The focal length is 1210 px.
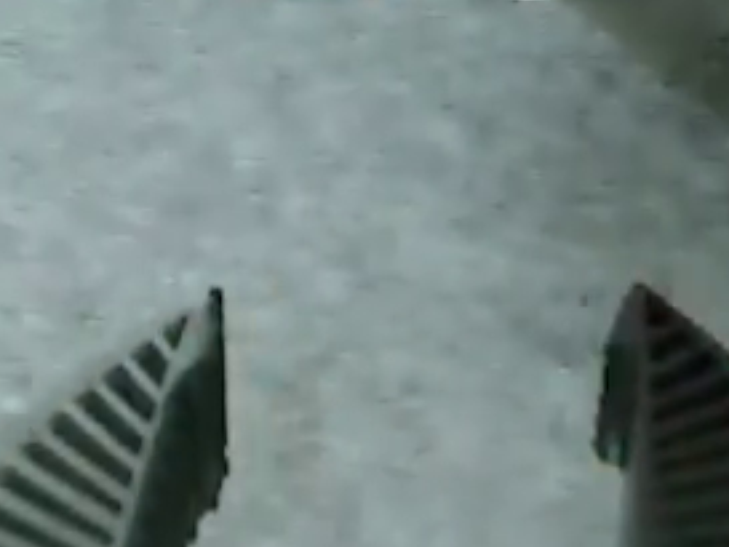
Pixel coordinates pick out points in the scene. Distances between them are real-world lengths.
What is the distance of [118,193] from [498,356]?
7.9 centimetres

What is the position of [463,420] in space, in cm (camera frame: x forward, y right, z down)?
(24.1, 1.9, 2.8)

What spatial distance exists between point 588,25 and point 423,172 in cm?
3.9

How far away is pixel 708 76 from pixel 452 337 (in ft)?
0.221

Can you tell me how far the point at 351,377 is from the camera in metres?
0.234

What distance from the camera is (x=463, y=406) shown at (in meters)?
0.240

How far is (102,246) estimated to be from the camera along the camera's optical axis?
0.216 meters

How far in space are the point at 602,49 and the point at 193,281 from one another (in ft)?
0.277

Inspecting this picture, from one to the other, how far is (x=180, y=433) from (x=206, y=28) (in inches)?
4.32

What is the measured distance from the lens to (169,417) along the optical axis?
0.361 feet

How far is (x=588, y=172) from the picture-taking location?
0.227 m

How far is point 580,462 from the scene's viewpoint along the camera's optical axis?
0.249 meters

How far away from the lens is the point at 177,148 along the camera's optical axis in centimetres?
21.2

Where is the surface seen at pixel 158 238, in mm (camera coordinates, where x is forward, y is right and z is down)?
(217, -37, -6)

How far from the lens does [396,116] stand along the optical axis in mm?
217

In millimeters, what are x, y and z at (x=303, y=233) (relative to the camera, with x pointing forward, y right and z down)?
(221, -11, -7)

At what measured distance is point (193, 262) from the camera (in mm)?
219
